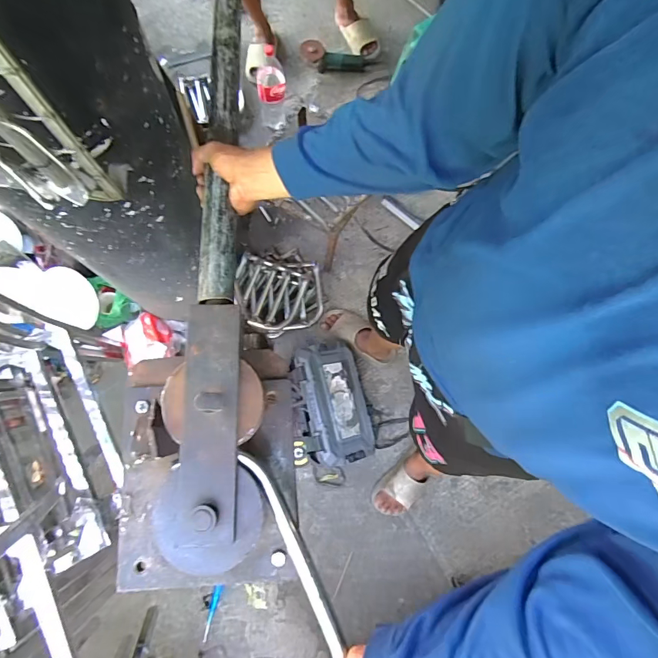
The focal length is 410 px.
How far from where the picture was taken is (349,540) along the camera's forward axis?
1.357 meters

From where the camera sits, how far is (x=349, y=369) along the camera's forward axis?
1359mm

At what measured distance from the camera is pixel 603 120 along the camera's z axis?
0.635 ft

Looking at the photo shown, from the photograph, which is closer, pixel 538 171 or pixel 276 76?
pixel 538 171

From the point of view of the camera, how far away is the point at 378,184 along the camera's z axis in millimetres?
461

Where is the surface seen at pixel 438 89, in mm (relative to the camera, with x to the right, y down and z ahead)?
(91, -202, 349)

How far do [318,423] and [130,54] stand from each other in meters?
0.984

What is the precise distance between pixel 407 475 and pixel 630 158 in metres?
1.244

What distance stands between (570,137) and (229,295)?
0.407m

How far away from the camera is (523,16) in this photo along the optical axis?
0.243 m

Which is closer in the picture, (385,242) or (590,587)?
(590,587)

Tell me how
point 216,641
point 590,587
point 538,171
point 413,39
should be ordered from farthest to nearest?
point 413,39 → point 216,641 → point 590,587 → point 538,171

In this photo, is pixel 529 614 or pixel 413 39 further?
pixel 413 39

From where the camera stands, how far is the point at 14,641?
0.750m

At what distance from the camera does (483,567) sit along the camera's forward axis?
4.530 ft

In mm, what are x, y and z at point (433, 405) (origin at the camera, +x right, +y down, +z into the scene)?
(155, 113, 624)

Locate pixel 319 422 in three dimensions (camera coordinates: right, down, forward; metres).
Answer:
(-0.034, 0.282, 1.243)

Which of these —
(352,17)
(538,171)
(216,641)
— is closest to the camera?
(538,171)

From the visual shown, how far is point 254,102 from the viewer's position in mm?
1669

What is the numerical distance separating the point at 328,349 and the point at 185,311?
508mm

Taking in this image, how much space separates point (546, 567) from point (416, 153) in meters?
0.409

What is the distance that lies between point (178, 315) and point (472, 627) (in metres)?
1.227

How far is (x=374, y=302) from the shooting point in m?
0.841
